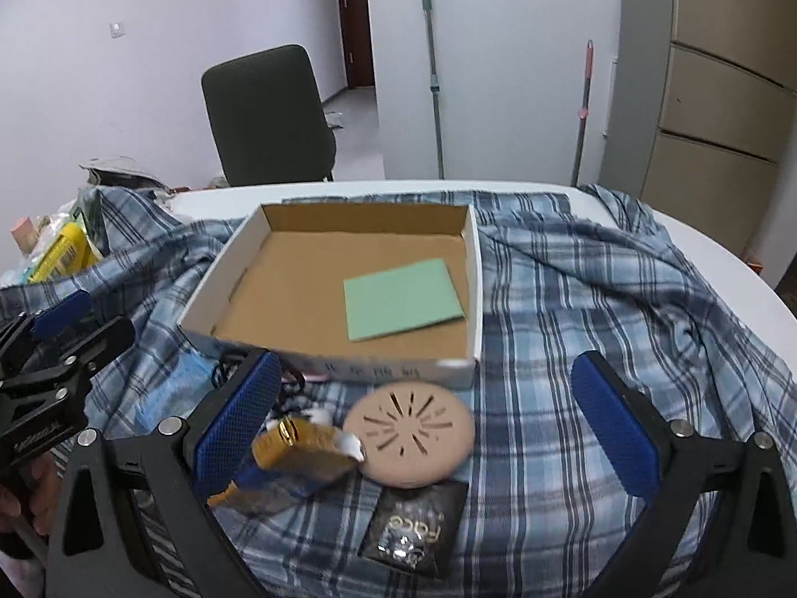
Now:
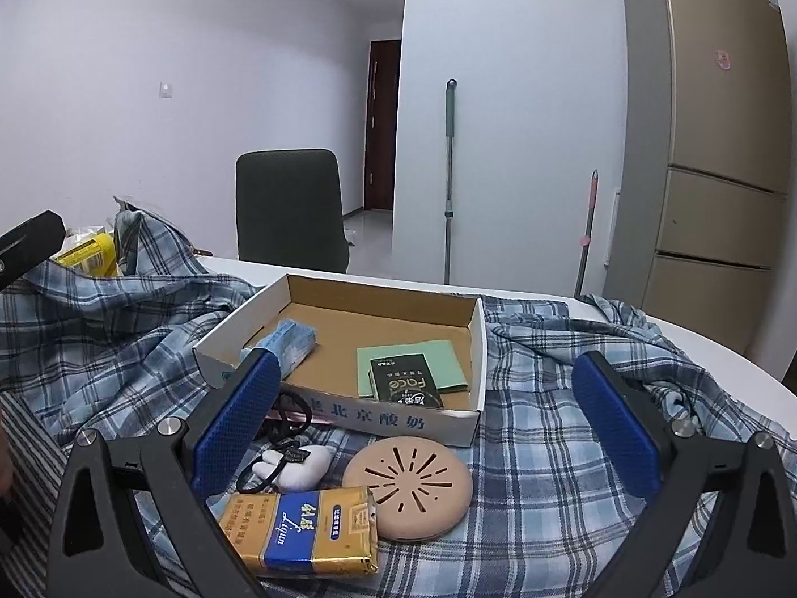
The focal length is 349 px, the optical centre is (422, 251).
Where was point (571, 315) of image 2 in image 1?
[573, 212]
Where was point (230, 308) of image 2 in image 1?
[210, 258]
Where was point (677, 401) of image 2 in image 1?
[686, 331]
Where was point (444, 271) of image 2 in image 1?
[436, 143]
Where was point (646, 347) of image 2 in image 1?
[655, 264]
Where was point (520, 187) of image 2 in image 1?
[509, 56]
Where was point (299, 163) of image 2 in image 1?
[267, 65]
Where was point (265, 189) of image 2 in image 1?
[236, 99]
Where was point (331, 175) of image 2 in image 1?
[304, 71]
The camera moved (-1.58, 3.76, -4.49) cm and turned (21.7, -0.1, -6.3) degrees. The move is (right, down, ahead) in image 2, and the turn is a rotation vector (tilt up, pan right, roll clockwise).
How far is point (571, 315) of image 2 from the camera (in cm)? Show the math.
Match in image 1: (573, 212)
Lens distortion: too large to triangulate
Estimated depth ≈ 44.9 cm
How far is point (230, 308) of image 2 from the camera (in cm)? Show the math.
Match in image 1: (210, 258)
Lens distortion: too large to triangulate
Estimated depth ≈ 34.9 cm
